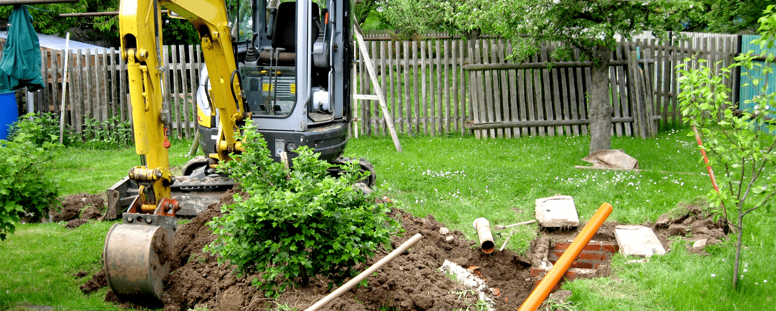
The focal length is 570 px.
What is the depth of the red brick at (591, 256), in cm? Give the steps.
Edges: (578, 255), (604, 257)
True size: about 26.7 cm
Size in the image = sqrt((604 - 578)^2 + (257 - 255)^2) = 26 px
Distance from the camera = focal length * true size / size in the image = 570 * 26.7 / 26 = 585.3 cm
